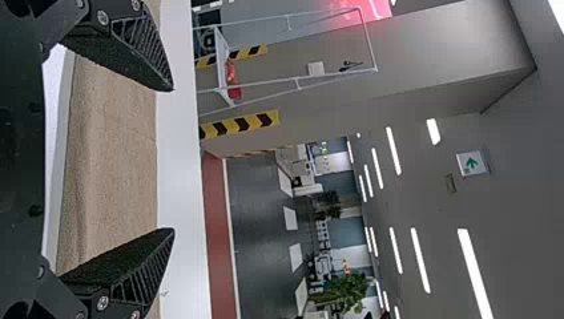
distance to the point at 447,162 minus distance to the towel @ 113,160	340 cm.
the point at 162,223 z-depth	49 cm.
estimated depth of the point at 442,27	223 cm.
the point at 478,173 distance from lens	280 cm.
